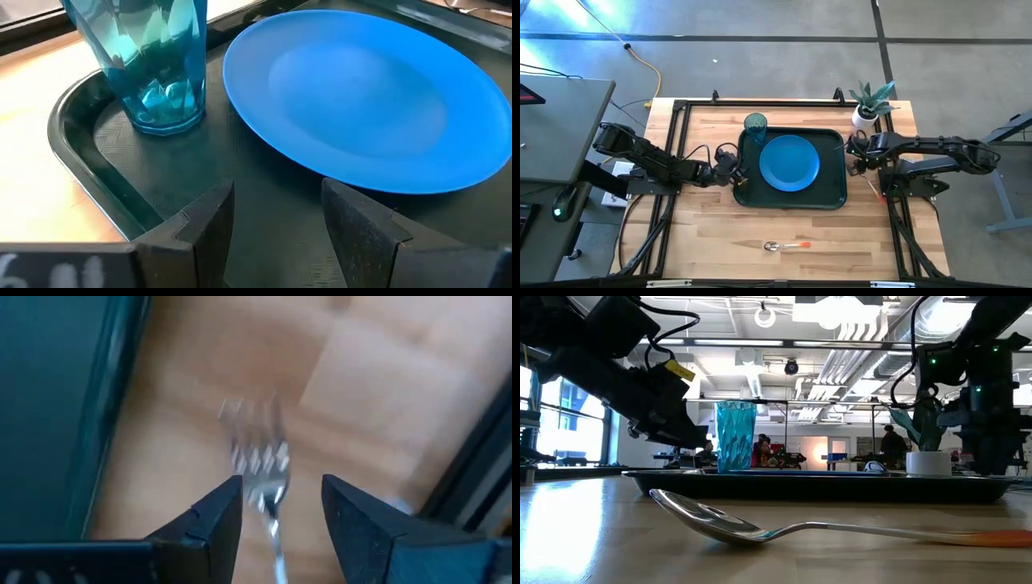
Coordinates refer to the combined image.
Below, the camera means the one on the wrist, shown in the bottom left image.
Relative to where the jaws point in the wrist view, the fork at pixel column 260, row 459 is 0.3 centimetres up.
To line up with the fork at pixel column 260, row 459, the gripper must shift left.
